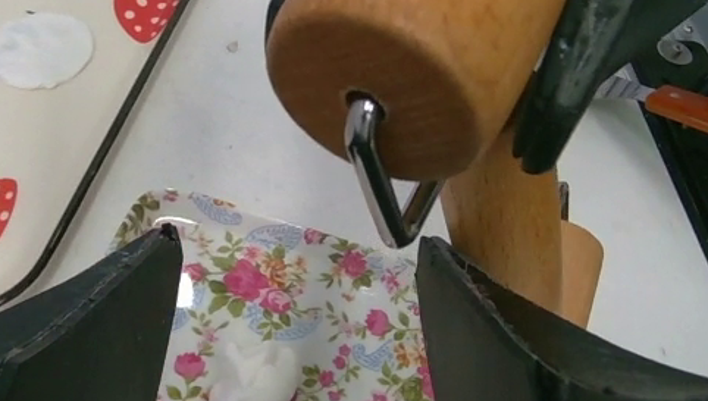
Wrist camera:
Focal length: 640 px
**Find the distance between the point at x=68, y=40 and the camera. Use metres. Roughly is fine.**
It's about 0.43 metres away.

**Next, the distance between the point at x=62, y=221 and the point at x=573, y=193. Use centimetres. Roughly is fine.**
Around 33 centimetres.

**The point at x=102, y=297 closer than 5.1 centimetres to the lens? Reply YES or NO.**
NO.

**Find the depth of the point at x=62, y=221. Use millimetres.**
Roughly 349 millimetres from the viewpoint.

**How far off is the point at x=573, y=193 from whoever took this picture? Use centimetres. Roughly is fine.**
The camera is 45 centimetres from the point at x=573, y=193.

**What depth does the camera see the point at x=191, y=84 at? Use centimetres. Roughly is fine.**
That's 44 centimetres.

